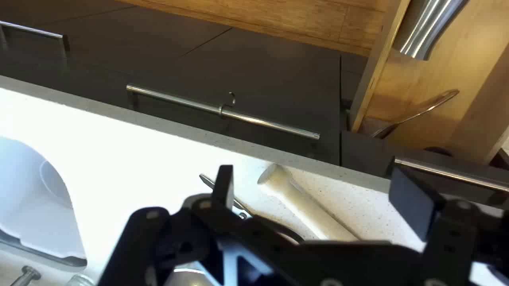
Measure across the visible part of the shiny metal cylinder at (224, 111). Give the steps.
Real span ≈ 32.2 cm
Edges: (127, 85), (319, 136)
Span in the image = √((319 - 127)² + (136 - 85)²) = 199 px
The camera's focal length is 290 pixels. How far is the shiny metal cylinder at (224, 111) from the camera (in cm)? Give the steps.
Distance from the camera = focal length × real span / span in the image = 290 × 32.2 / 199 = 46.9 cm
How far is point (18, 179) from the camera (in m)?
0.699
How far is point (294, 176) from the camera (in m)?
0.407
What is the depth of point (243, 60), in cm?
80.0
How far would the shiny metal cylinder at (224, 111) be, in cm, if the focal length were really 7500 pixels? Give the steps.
Distance from the camera = focal length × real span / span in the image = 7500 × 32.2 / 199 = 1213.6 cm
